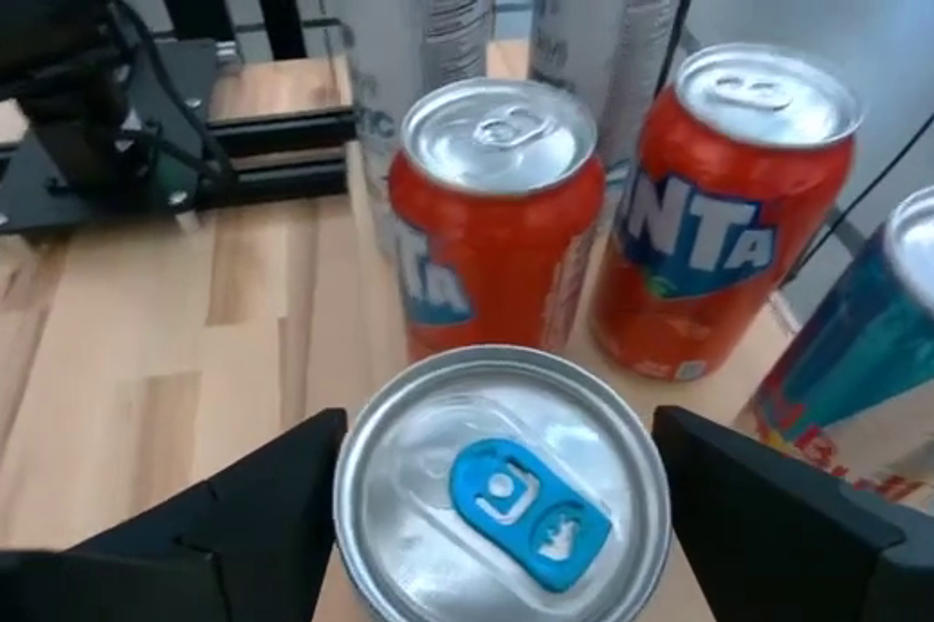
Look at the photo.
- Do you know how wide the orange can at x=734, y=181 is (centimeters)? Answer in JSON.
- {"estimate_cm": 6.2}
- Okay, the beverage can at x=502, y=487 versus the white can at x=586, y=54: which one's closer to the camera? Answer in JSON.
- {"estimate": "beverage can"}
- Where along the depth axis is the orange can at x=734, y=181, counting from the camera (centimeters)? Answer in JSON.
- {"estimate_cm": 16.8}
